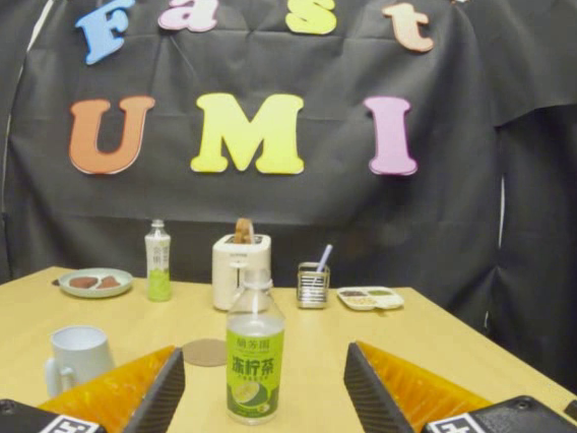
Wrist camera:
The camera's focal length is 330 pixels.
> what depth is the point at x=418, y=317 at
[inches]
About 26.4 inches.
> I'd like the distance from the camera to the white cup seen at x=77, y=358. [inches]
About 11.3 inches.
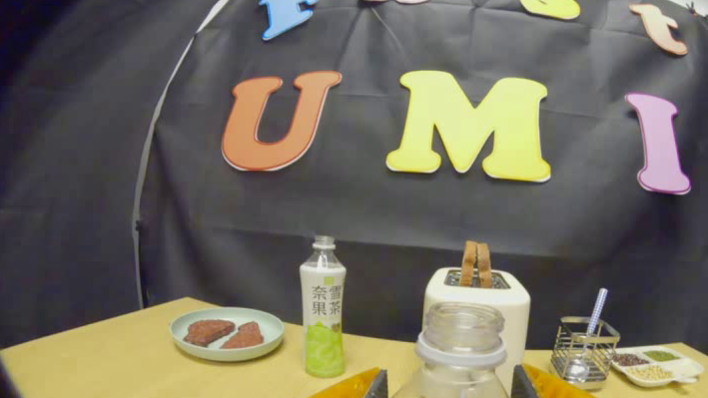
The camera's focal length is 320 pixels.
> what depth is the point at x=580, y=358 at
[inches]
About 11.7 inches.
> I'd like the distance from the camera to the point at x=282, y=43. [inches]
About 32.4 inches.
